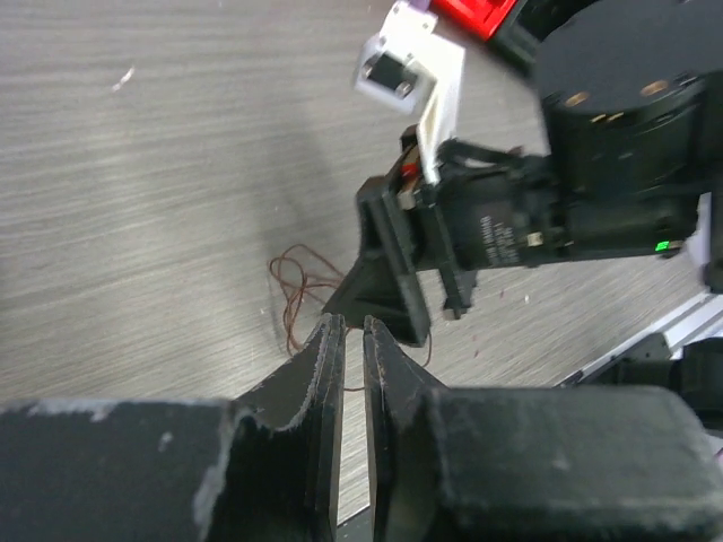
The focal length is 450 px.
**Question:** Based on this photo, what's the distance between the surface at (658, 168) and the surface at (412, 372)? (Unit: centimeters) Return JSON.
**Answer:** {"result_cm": 14}

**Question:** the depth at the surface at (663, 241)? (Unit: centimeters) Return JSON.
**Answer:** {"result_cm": 19}

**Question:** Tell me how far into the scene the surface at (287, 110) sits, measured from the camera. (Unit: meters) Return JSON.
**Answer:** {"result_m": 0.39}

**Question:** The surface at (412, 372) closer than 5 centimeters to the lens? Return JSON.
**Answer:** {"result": false}

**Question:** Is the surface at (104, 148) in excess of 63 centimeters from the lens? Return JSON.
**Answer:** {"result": false}

